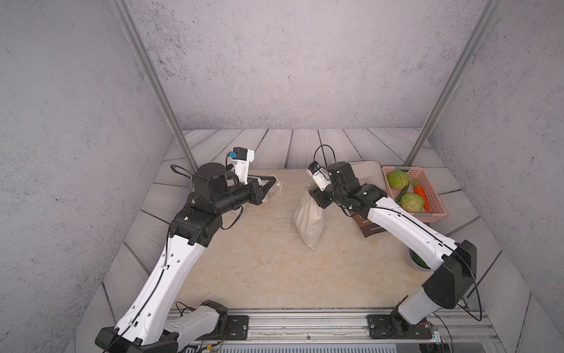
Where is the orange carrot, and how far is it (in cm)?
(419, 189), 110.4 cm
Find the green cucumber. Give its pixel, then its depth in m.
(404, 190), 1.118 m
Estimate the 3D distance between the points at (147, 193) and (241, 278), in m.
0.489
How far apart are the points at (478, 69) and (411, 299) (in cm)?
82.1
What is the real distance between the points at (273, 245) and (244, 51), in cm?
77.2
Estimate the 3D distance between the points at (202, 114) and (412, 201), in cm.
103.3
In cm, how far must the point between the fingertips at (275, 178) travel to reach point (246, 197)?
11.6
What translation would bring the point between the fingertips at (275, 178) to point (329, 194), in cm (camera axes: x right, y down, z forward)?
16.4, 4.8, 4.5
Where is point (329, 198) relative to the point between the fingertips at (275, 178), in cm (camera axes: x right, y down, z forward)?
16.5, 6.0, 5.2
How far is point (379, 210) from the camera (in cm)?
52.4
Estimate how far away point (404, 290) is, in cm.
82.6
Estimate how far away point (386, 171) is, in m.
1.143
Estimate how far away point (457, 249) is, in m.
0.446
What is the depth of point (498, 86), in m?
0.719
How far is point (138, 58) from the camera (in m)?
0.812
